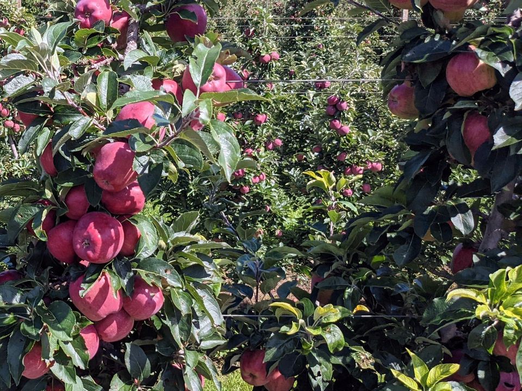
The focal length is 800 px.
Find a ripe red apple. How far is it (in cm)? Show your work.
Pixel: (96, 297)
Opposite edges: (69, 291), (123, 304)
Span in the image = sqrt((123 - 69)**2 + (304 - 291)**2) = 56 px
Actual span ~ 8.5 cm
Distance from the camera = focal length * actual span / span in the image = 800 * 8.5 / 56 = 121.4 cm
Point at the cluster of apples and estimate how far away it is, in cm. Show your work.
Pixel: (99, 248)
Opposite edges: (91, 358), (105, 144)
Span in the image = sqrt((105 - 91)**2 + (358 - 144)**2) = 214 px
Actual span ~ 32.9 cm
Distance from the camera = focal length * actual span / span in the image = 800 * 32.9 / 214 = 123.0 cm
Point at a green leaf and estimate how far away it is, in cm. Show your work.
Pixel: (232, 96)
Opposite edges: (199, 96), (267, 99)
Span in the image = sqrt((267 - 199)**2 + (99 - 96)**2) = 68 px
Actual span ~ 9.4 cm
Distance from the camera = focal length * actual span / span in the image = 800 * 9.4 / 68 = 110.6 cm
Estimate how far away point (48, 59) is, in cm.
119.1
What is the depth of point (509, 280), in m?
1.192
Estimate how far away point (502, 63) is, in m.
1.228
